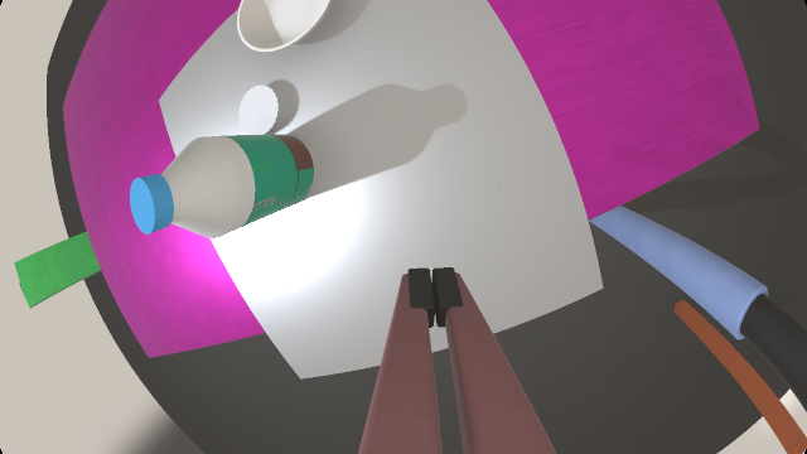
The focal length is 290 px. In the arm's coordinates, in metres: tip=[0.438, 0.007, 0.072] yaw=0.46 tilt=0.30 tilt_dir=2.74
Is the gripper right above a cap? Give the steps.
Cap: pixel (262, 110)
Going straight down, the gripper lands at: (447, 196)
Offset right in the picture ≈ -0.165 m
Offset up in the picture ≈ 0.082 m
Picture right, in the arm's axes = (cos(yaw), sin(yaw)) = (cos(0.46), sin(0.46)) = (0.896, 0.444)
Picture up, in the arm's axes = (-sin(yaw), cos(yaw)) = (-0.444, 0.896)
Move = offset right × picture right + offset up × picture up = -0.165 × (0.896, 0.444) + 0.082 × (-0.444, 0.896) = (-0.184, 0.000) m
New position = tip + move = (0.438, 0.007) + (-0.184, 0.000) = (0.254, 0.007) m
Length of the move = √((-0.184)² + 0.000²) = 0.184 m
Lined up (within 0.02 m)? 0.184 ≥ 0.02, so no
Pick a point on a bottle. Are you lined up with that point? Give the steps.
Bottle: pixel (226, 183)
Going straight down, the gripper lands at: (447, 196)
Offset right in the picture ≈ -0.116 m
Offset up in the picture ≈ 0.027 m
Picture right, in the arm's axes = (cos(yaw), sin(yaw)) = (cos(0.46), sin(0.46)) = (0.896, 0.444)
Picture up, in the arm's axes = (-sin(yaw), cos(yaw)) = (-0.444, 0.896)
Move = offset right × picture right + offset up × picture up = -0.116 × (0.896, 0.444) + 0.027 × (-0.444, 0.896) = (-0.116, -0.027) m
New position = tip + move = (0.438, 0.007) + (-0.116, -0.027) = (0.322, -0.020) m
Length of the move = √((-0.116)² + (-0.027)²) = 0.119 m
Lined up (within 0.02 m)? 0.119 ≥ 0.02, so no
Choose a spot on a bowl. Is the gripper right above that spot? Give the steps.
Bowl: pixel (278, 22)
Going straight down, the gripper lands at: (447, 196)
Offset right in the picture ≈ -0.159 m
Offset up in the picture ≈ 0.174 m
Picture right, in the arm's axes = (cos(yaw), sin(yaw)) = (cos(0.46), sin(0.46)) = (0.896, 0.444)
Picture up, in the arm's axes = (-sin(yaw), cos(yaw)) = (-0.444, 0.896)
Move = offset right × picture right + offset up × picture up = -0.159 × (0.896, 0.444) + 0.174 × (-0.444, 0.896) = (-0.220, 0.085) m
New position = tip + move = (0.438, 0.007) + (-0.220, 0.085) = (0.218, 0.092) m
Length of the move = √((-0.220)² + 0.085²) = 0.236 m
Lined up (within 0.02 m)? 0.236 ≥ 0.02, so no
